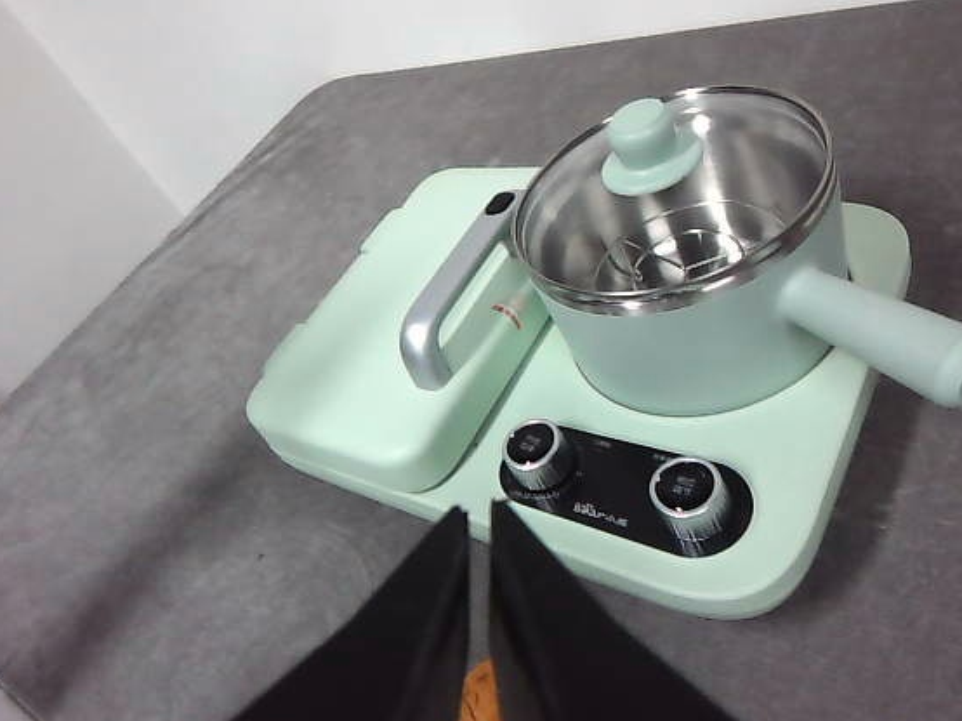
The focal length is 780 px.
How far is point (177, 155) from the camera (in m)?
1.504
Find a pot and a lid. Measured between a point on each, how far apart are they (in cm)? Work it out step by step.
Pot: pixel (676, 240), depth ≈ 40.2 cm
Lid: pixel (698, 185), depth ≈ 39.5 cm
Difference in the image plane ≈ 2.9 cm
Depth difference = 40.2 - 39.5 = 0.7 cm
Total distance = √(difference in the image plane² + depth difference²) = √(2.9² + 0.7²) = 3.0 cm
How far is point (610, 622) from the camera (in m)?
0.086
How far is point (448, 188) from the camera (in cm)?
58.4
